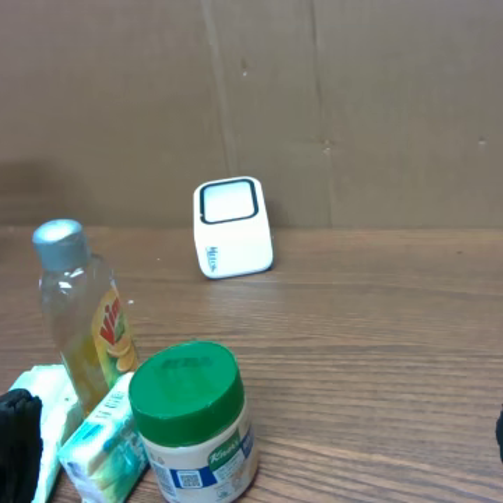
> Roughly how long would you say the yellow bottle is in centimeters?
12.5
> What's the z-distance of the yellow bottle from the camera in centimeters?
30.7
